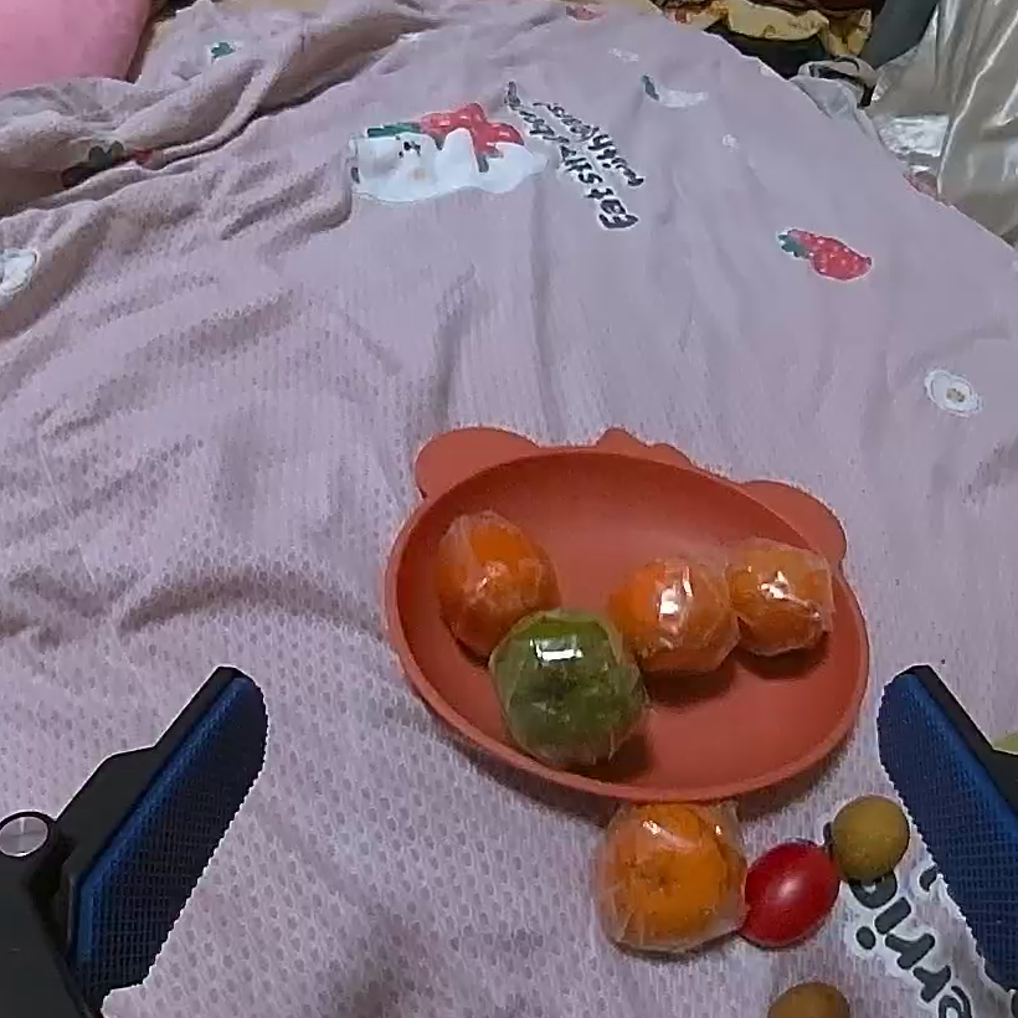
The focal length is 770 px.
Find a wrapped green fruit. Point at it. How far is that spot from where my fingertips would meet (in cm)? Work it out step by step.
Where the fingertips would meet: at (567, 671), depth ~ 13.1 cm
Wrapped green fruit: at (565, 687), depth ~ 18.5 cm
Ahead = object depth - fingertip depth = 18.5 - 13.1 = 5.4 cm
Right of the fingertips ~ -0.1 cm
Down from the fingertips ~ 1.9 cm
Total distance = sqrt(ahead**2 + right**2 + down**2) = sqrt(5.4**2 + (-0.1)**2 + 1.9**2) = 5.7 cm
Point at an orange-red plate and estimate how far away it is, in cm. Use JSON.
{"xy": [569, 486], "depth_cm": 27.6}
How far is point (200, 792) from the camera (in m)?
0.087
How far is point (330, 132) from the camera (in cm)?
46.3
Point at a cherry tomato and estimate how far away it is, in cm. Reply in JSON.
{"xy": [790, 895], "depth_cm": 18.3}
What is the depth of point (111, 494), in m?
0.226
